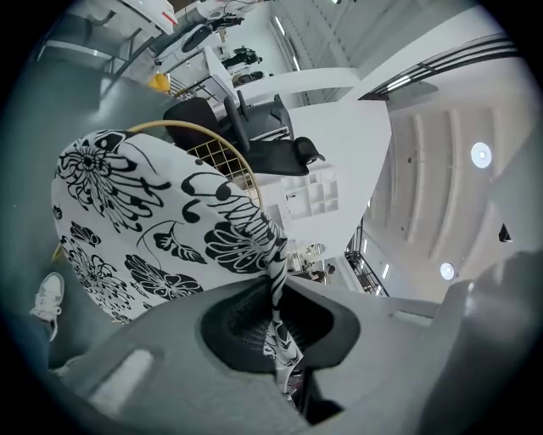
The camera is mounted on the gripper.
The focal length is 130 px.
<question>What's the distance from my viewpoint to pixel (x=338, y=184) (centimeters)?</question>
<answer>about 257.1 cm</answer>
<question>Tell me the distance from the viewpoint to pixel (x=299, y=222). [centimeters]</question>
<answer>about 293.0 cm</answer>
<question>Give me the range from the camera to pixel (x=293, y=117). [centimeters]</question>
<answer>about 212.2 cm</answer>
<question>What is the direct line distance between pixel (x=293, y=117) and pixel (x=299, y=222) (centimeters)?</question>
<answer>about 222.4 cm</answer>
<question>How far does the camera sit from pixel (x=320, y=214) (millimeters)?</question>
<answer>about 2840 mm</answer>
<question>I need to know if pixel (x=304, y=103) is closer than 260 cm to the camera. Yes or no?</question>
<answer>no</answer>
